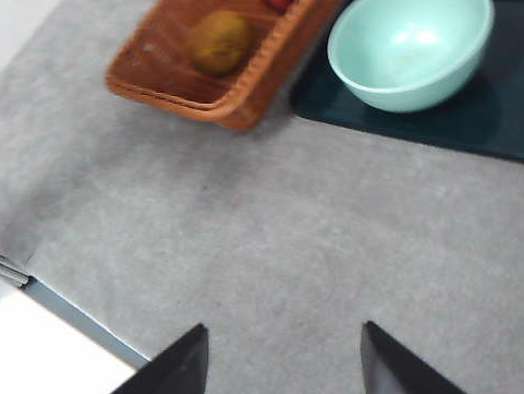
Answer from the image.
Query: If a sorter got both items wrong, which would it have put in the 'large' bin: the brown fruit or the bowl at (x=412, y=37)?
Result: the brown fruit
Query: Suppose a robot must pull the bowl at (x=412, y=37), not push it, so it ends up further off-centre in the image. Which side of the bowl at (x=412, y=37) should the gripper hold, left or right?
Result: right
Query: Is this statement true or false: the brown fruit is larger than the bowl at (x=412, y=37) in real life?
Result: false
